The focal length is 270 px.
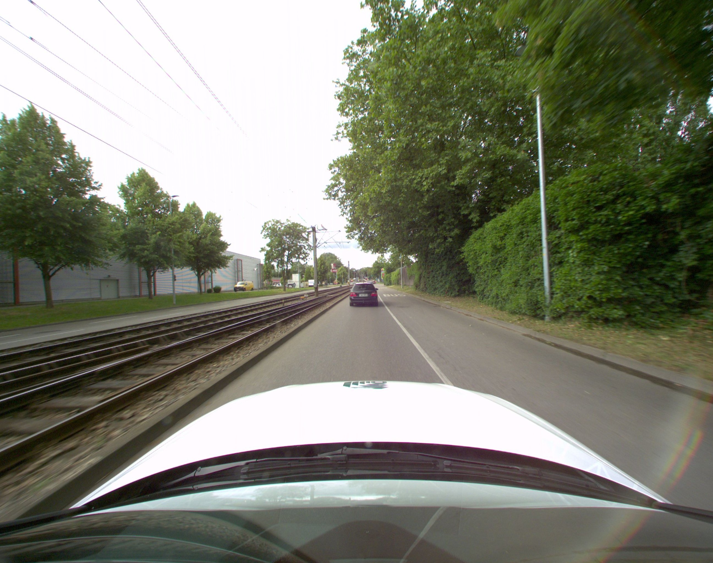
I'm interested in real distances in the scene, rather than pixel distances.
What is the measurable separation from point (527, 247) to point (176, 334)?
37.2 feet

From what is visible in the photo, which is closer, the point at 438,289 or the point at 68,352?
the point at 68,352

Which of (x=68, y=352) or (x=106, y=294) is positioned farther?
(x=106, y=294)

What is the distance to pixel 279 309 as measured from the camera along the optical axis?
1540 centimetres

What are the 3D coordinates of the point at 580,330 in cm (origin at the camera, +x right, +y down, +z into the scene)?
(532, 120, 647)

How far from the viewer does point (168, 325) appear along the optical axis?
11025mm

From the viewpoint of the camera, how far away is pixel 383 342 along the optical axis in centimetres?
660

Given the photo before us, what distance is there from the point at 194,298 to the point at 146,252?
8.91 m

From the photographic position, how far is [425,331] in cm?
803

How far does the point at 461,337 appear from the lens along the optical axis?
711 cm

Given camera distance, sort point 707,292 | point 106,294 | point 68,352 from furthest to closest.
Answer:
point 106,294
point 68,352
point 707,292

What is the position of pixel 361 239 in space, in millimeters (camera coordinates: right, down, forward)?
(0, -3156, 20978)

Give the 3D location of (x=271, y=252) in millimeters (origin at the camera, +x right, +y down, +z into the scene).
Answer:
(-18314, -5586, 54354)

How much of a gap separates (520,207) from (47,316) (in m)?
27.2

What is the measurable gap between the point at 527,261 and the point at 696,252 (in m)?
3.59

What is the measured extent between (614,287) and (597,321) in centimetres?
89

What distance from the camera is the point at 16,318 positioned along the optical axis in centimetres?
1578

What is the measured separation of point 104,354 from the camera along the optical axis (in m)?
5.99

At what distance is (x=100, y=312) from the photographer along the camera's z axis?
20059mm

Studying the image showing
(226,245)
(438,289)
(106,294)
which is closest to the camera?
(438,289)

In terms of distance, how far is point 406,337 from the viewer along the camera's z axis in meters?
7.20

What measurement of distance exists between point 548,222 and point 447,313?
545 cm

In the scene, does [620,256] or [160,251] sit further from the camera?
[160,251]
